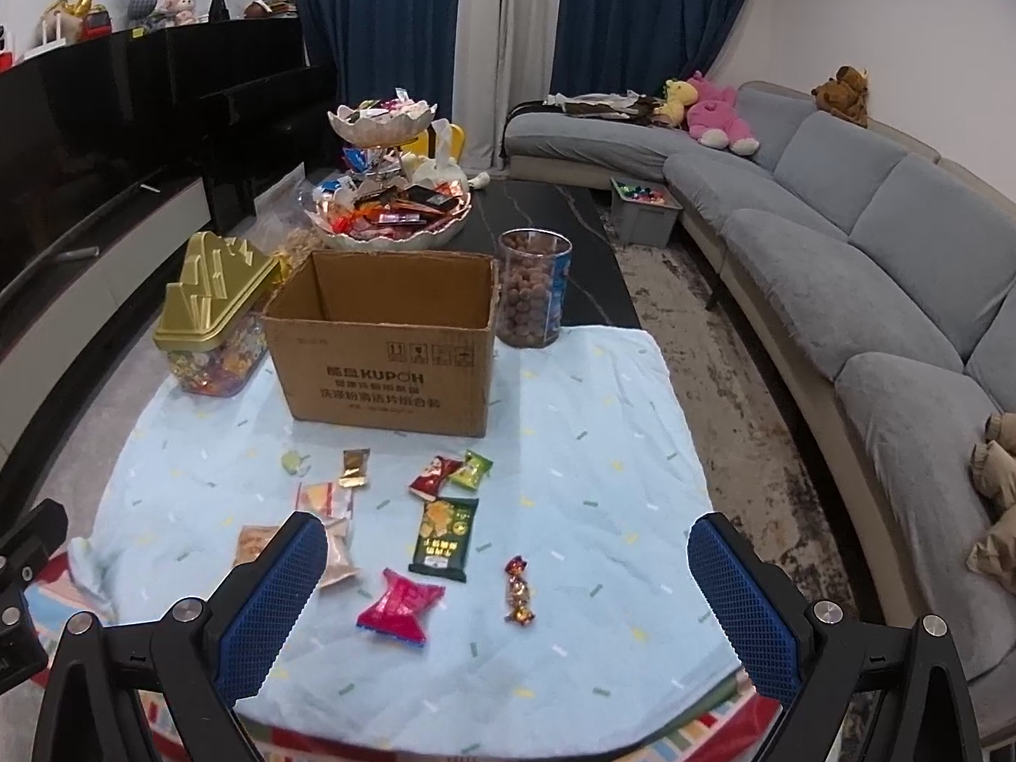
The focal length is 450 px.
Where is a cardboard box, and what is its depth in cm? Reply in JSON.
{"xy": [374, 339], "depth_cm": 40.2}
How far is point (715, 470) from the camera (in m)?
0.97
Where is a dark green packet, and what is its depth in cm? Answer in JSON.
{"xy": [447, 523], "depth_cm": 40.6}
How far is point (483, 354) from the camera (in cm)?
41.1
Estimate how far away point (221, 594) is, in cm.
7.0
